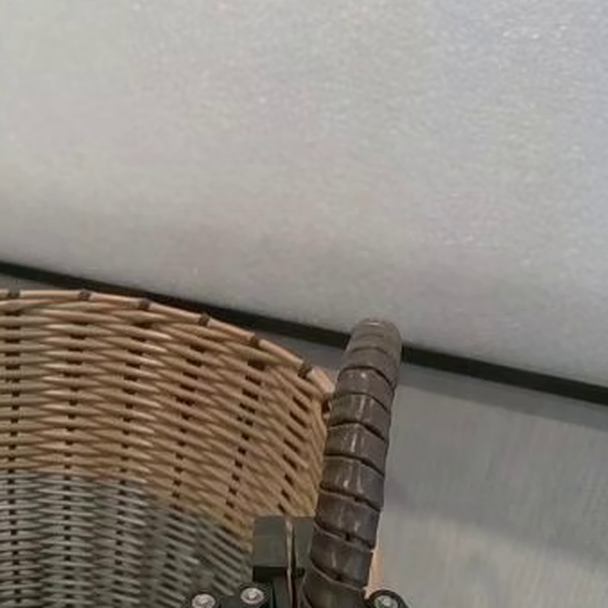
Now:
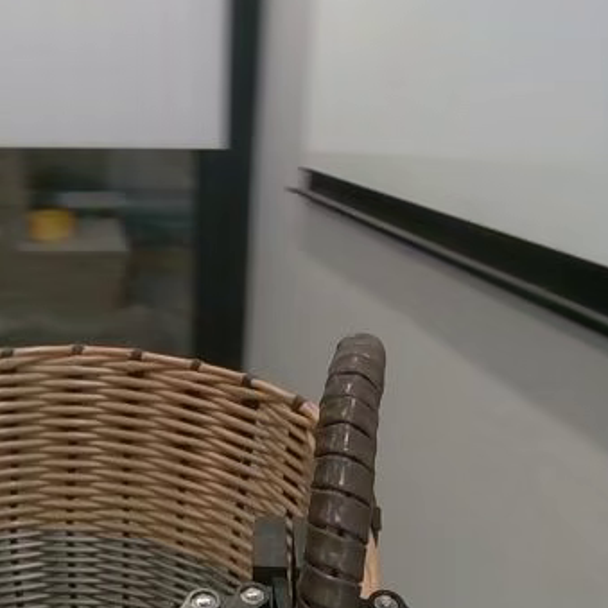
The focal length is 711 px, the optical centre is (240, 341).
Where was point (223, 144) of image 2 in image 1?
hidden
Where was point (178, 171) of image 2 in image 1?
hidden
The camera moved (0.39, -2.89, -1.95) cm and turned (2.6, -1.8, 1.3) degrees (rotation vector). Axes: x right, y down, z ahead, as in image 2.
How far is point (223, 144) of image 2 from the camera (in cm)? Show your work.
In image 1: hidden, so can't triangulate
Depth ≈ 173.9 cm
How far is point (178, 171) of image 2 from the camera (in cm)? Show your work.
In image 1: hidden, so can't triangulate
Depth ≈ 181.7 cm
